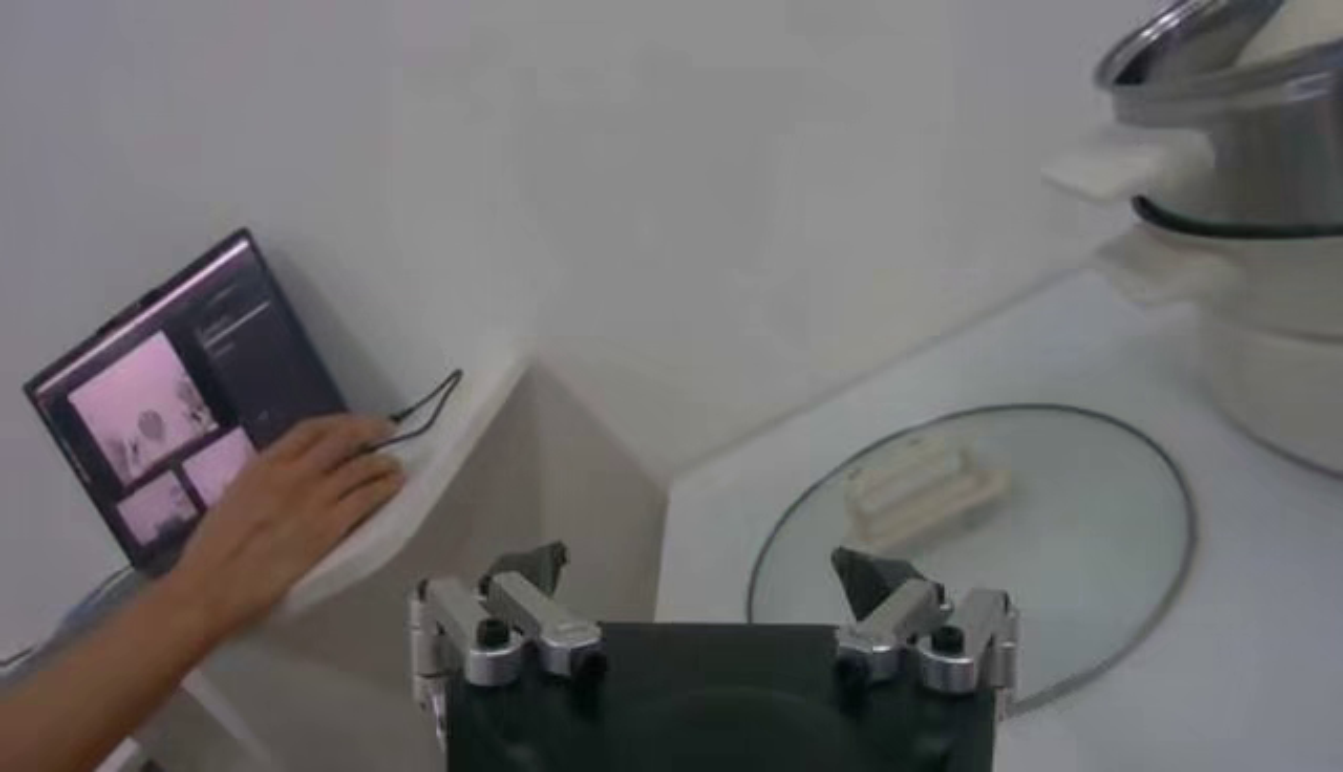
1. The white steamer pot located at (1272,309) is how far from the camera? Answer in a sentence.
The distance between the camera and the white steamer pot located at (1272,309) comes out to 31.6 cm.
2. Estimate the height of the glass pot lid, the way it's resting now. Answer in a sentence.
In this pose, the height of the glass pot lid is 6.0 cm.
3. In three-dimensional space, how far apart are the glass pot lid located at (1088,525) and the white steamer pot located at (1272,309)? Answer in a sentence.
The estimated distance from the white steamer pot located at (1272,309) to the glass pot lid located at (1088,525) is 14.8 cm.
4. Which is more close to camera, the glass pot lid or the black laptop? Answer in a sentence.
Out of the glass pot lid and the black laptop, closest to the camera is the glass pot lid.
